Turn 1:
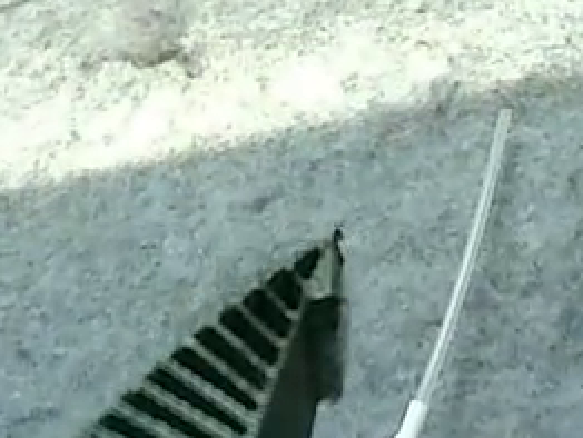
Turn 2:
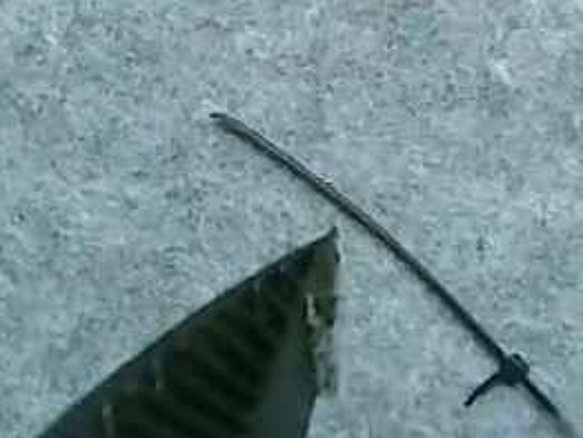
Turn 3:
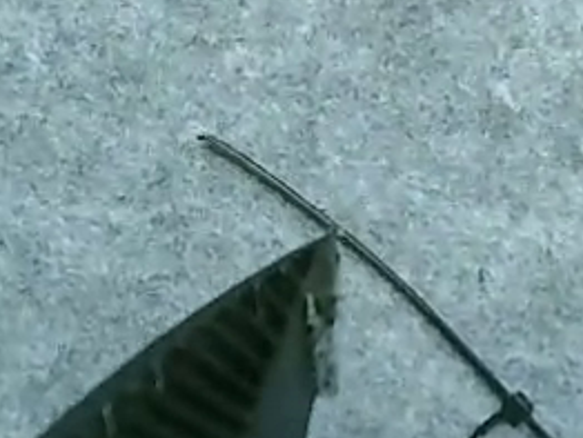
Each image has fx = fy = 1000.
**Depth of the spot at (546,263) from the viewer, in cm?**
17.4

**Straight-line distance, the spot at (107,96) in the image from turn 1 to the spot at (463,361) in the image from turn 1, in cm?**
13.7

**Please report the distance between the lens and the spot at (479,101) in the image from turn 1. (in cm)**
25.9

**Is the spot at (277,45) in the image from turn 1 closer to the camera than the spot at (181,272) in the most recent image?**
no

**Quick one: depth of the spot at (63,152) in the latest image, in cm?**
19.6

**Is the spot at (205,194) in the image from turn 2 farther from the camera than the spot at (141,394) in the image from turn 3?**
yes

